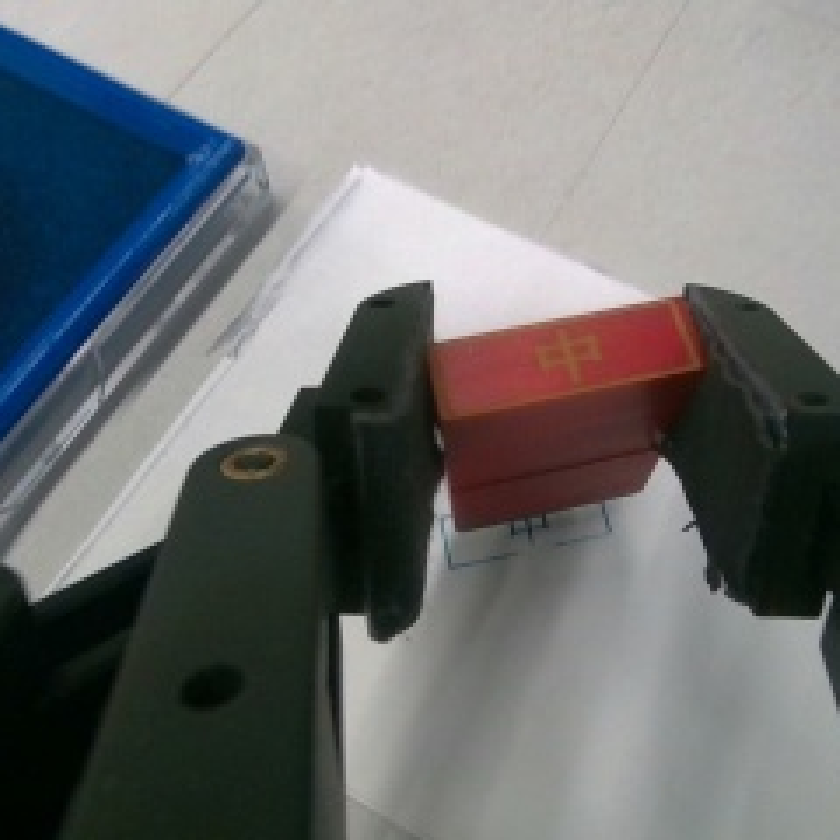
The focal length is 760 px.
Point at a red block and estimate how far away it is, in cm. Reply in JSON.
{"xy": [561, 393], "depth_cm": 8.1}
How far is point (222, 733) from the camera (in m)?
0.047
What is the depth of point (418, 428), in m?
0.079
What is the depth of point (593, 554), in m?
0.136
